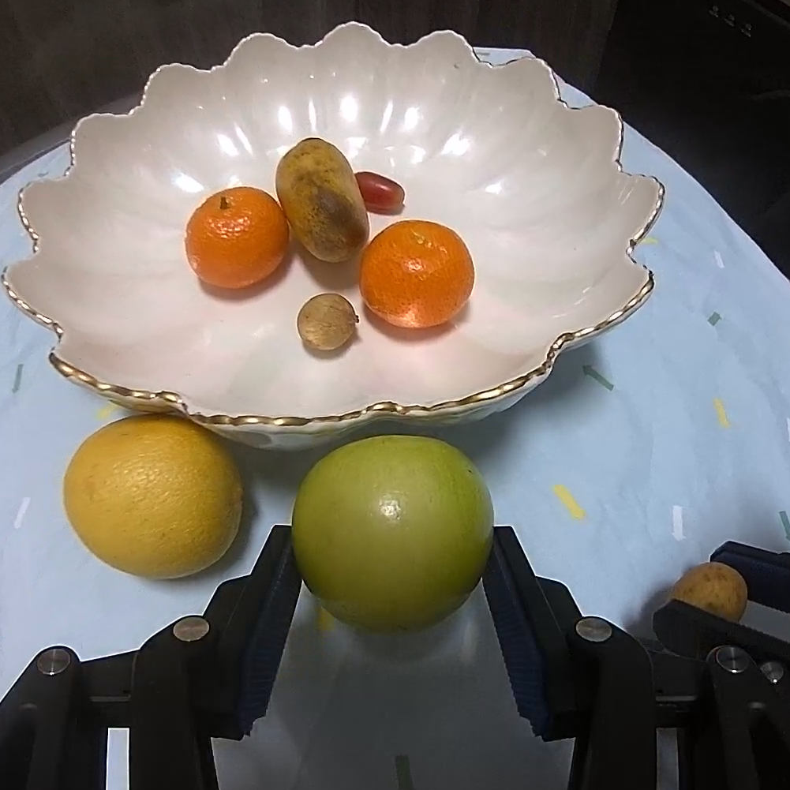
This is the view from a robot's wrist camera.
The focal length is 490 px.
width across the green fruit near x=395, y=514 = 4.4 cm
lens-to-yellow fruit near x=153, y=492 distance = 12.1 cm
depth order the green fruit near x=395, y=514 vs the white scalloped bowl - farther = The white scalloped bowl
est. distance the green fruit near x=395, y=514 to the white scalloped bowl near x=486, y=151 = 23.4 cm
